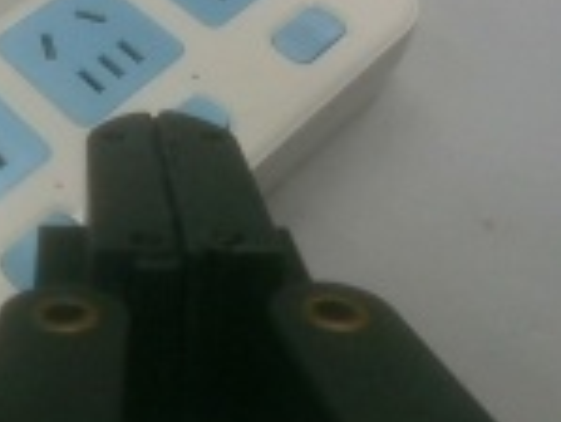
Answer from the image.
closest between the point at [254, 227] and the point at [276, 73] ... the point at [254, 227]
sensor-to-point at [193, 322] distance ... 81 mm
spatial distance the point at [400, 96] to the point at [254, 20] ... 54 mm
